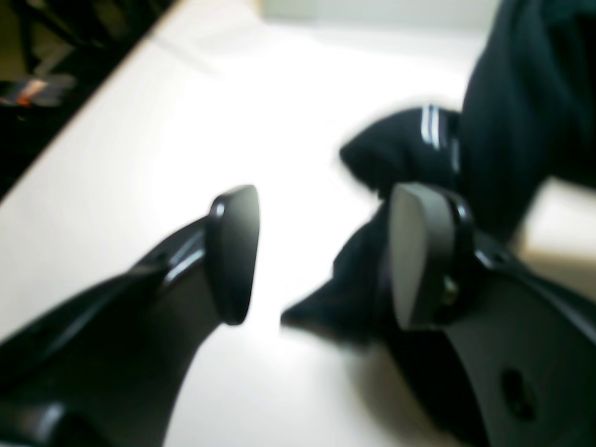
> Which one is less deep in the scene, the spot at <408, 75> or the spot at <155, 344>?
The spot at <155, 344> is the nearer one.
> What's the distance to the spot at <164, 90> from the camera position in cm? Round it.
It's about 51cm away.
> Tell me how much more distant the spot at <378, 21> is than the spot at <272, 422>. Report lengths in cm. Round it.
The gap is 34cm.
> If I drew a straight line from the spot at <364, 99> to the spot at <408, 75>, how long would it be in cm? Round it.
About 9cm, straight-line.
> Depth to the spot at <397, 398>, please. Report lengths in cm. Round it.
The camera is 24cm from the spot at <397, 398>.
> How far back from the lens is the spot at <364, 99> in cm? Round it.
That's 46cm.
> how far is it the spot at <397, 398> to the spot at <155, 344>
Report lengths in cm. Round it.
Best guess: 22cm.
